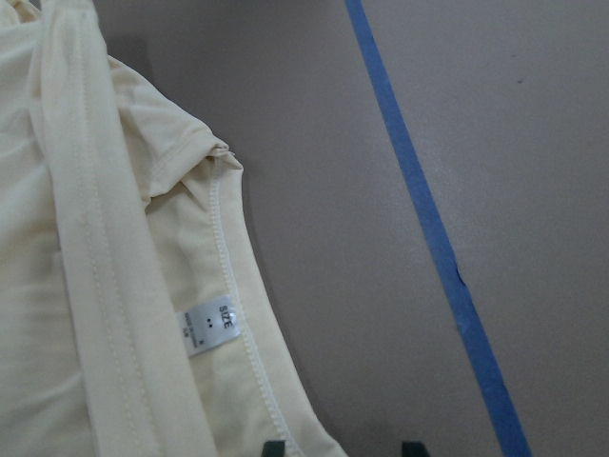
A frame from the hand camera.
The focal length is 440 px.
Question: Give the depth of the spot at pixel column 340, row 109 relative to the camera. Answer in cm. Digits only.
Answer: 24.6

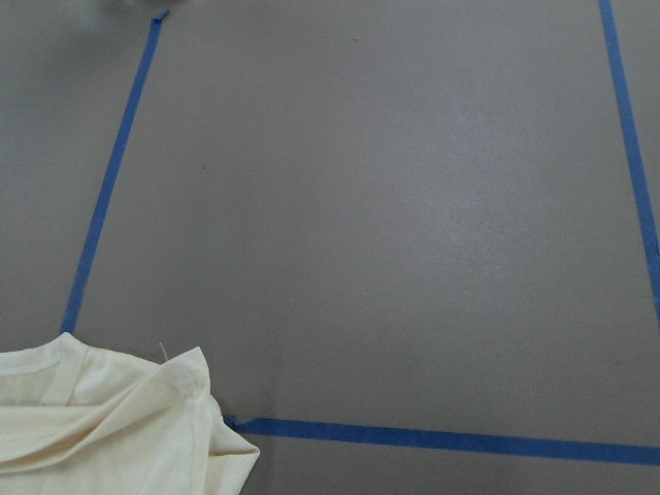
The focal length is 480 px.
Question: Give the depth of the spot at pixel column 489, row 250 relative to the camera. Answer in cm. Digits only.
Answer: 33.1

